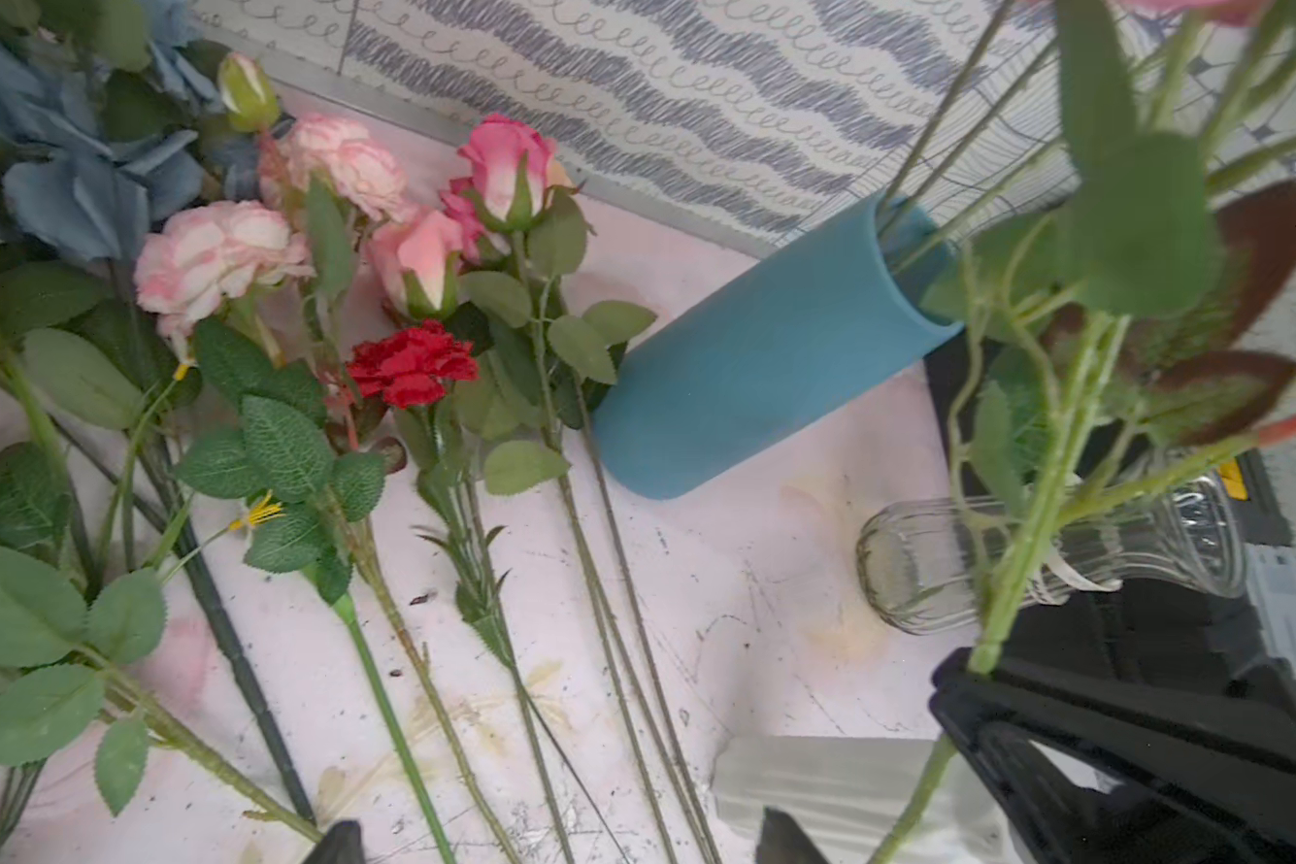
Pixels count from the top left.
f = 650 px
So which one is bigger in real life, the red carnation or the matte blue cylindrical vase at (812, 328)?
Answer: The matte blue cylindrical vase.
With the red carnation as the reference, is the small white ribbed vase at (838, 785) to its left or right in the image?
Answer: Right.
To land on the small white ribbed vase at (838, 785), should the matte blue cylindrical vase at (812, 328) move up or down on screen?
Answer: Down.
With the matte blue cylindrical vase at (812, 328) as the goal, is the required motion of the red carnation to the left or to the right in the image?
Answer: Right.
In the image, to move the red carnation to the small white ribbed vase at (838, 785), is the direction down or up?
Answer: Down.
